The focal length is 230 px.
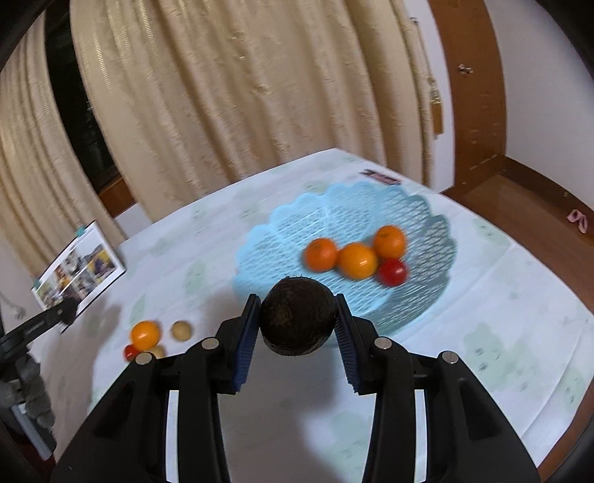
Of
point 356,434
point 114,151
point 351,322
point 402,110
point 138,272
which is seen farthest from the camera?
point 402,110

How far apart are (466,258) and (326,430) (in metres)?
0.219

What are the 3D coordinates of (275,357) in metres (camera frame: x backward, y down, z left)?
(-0.192, 0.105, 0.018)

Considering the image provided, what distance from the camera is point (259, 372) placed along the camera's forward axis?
0.184 m

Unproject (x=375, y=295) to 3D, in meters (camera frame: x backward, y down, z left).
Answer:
(-0.208, 0.051, -0.079)

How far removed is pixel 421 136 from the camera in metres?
0.778

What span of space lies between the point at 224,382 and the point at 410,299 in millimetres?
167

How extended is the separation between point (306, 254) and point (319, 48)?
70.5 cm

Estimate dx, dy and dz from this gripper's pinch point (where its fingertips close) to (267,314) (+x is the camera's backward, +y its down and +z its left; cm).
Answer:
(2.9, -0.4, 1.4)

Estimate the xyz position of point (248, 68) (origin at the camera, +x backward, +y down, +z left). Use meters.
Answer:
(-0.509, -0.507, 0.133)

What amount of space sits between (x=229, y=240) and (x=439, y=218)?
0.308 metres

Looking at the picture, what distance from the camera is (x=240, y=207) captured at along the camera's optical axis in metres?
0.447

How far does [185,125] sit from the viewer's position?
1.995 ft

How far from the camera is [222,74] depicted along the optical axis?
22.15 inches

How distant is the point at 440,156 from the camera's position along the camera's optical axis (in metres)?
1.079

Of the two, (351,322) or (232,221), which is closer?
(351,322)

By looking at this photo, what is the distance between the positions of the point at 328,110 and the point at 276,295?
76.9 cm

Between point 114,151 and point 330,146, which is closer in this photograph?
point 114,151

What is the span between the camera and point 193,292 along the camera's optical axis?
0.965 ft

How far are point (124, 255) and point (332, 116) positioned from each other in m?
0.769

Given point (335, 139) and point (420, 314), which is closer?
point (420, 314)

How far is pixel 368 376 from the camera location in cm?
6.3

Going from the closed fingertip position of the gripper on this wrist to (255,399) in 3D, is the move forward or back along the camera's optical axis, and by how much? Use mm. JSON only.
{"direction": "forward", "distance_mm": 34}

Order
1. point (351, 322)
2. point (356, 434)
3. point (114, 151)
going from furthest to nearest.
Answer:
point (114, 151), point (356, 434), point (351, 322)

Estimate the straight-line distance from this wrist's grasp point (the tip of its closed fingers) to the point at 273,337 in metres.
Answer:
0.035

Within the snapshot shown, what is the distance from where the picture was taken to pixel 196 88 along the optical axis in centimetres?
47.9

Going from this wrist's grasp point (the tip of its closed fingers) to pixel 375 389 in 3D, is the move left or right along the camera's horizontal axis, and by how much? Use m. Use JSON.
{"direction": "right", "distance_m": 0.026}
